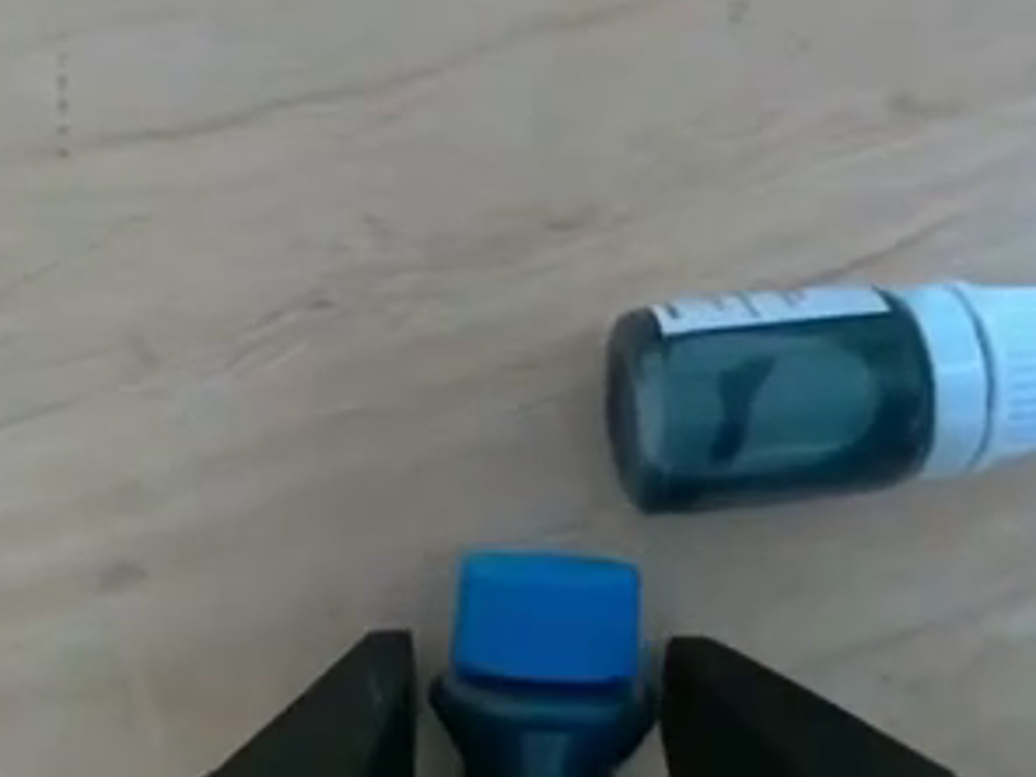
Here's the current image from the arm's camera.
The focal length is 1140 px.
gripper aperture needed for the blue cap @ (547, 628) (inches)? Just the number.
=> 0.4
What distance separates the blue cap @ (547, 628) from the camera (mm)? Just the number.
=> 96
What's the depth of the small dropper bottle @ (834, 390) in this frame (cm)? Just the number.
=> 9.5
